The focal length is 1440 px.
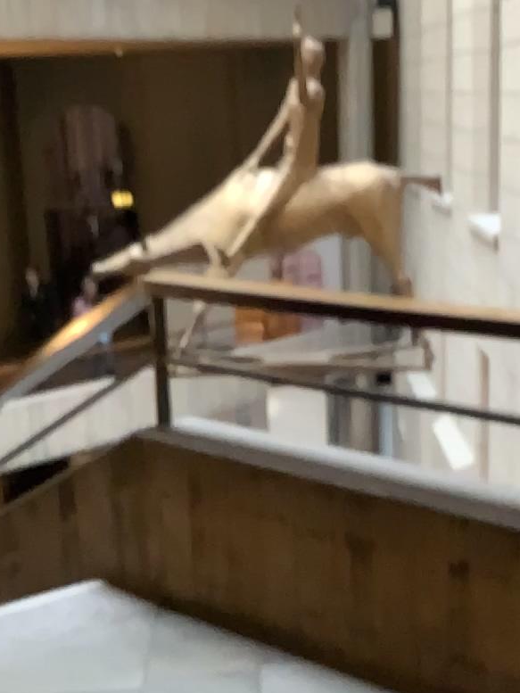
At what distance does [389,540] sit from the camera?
347 cm

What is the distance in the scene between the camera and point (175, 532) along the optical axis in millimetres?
4139

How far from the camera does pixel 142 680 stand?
370 cm

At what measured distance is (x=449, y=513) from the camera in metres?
3.31
